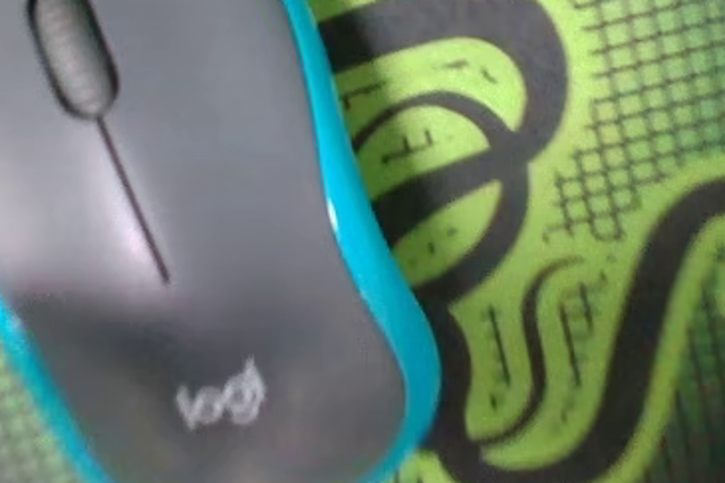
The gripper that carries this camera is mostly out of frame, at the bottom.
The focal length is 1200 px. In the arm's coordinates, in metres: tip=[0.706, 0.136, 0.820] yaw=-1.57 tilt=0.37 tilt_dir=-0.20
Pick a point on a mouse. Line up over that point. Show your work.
Mouse: pixel (159, 225)
Spot straight below the gripper: (279, 412)
Gap right in the image ≈ -0.014 m
Gap up in the image ≈ 0.023 m
Image right, in the arm's axes = (cos(yaw), sin(yaw)) = (cos(-1.57), sin(-1.57)) = (0.001, -1.000)
Image up, in the arm's axes = (-sin(yaw), cos(yaw)) = (1.000, 0.001)
Move = gap right × image right + gap up × image up = -0.014 × (0.001, -1.000) + 0.023 × (1.000, 0.001) = (0.023, 0.014) m
Target = tip + move = (0.706, 0.136) + (0.023, 0.014) = (0.729, 0.150) m
Distance to move = √(0.023² + 0.014²) = 0.027 m
Lined up already (within 0.02 m)? 0.027 ≥ 0.02, so no
